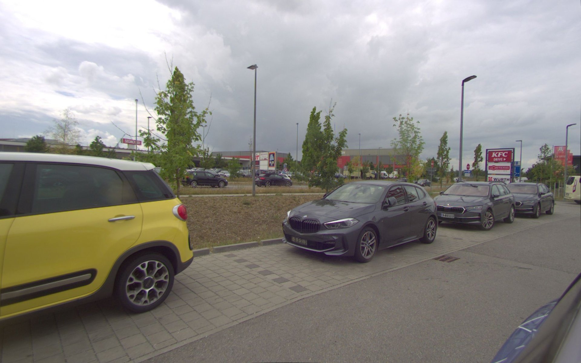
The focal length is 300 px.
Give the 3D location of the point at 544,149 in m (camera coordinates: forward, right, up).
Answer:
(34.26, 29.43, 3.14)

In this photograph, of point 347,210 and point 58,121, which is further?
point 58,121

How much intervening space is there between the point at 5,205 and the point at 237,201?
1280 cm

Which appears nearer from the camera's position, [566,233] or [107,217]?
[107,217]

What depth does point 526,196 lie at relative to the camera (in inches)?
499

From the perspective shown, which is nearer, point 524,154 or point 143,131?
point 143,131

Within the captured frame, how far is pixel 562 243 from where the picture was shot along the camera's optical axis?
7283 millimetres

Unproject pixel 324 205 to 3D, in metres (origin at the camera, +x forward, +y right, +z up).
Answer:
(5.72, 0.72, -0.50)

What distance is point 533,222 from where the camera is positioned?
1094 cm

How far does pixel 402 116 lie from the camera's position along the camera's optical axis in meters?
18.5

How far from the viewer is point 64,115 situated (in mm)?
31749

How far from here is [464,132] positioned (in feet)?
45.0

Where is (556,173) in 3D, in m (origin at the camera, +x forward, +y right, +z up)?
(37.50, 33.71, 0.58)

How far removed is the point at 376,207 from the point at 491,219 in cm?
583

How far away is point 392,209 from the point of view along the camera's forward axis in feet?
19.4

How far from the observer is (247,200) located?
51.1ft

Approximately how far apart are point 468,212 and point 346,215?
5.84m

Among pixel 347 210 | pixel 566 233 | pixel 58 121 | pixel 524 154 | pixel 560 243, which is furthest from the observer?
pixel 524 154

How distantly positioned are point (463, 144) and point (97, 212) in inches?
579

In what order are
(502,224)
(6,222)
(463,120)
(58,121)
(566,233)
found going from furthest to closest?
(58,121) > (463,120) > (502,224) > (566,233) > (6,222)

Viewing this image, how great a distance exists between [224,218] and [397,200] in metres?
9.24

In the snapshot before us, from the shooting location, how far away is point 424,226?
696cm

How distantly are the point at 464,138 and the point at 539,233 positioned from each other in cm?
613
